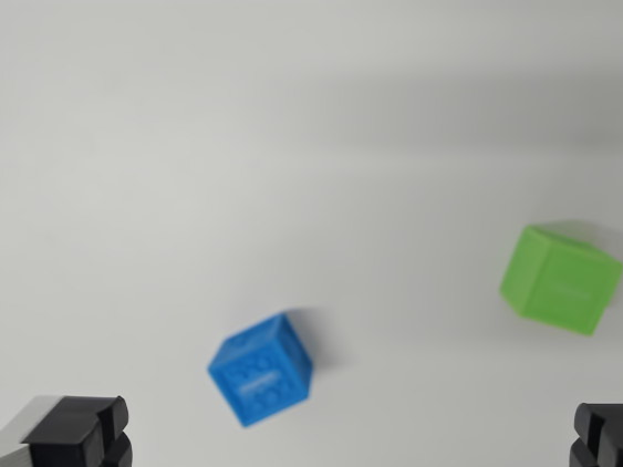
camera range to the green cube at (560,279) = 14.8 in
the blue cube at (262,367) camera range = 15.5 in
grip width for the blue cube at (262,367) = 2.8 in
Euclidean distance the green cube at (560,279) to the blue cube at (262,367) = 8.4 in
